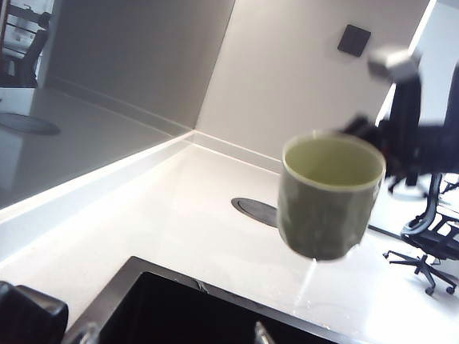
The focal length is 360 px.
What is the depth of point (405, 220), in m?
3.769
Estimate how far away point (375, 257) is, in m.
0.818
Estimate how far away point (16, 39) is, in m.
0.330
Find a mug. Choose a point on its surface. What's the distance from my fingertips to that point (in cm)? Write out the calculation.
Where the fingertips would meet: pixel (174, 338), depth ≈ 9.5 cm
Mug: pixel (333, 171), depth ≈ 37.1 cm
Forward = object depth - fingertip depth = 37.1 - 9.5 = 27.6 cm
Right of the fingertips ≈ 13.6 cm
Down from the fingertips ≈ -6.0 cm
Distance = sqrt(forward^2 + right^2 + down^2) = sqrt(27.6^2 + 13.6^2 + (-6.0)^2) = 31.3 cm
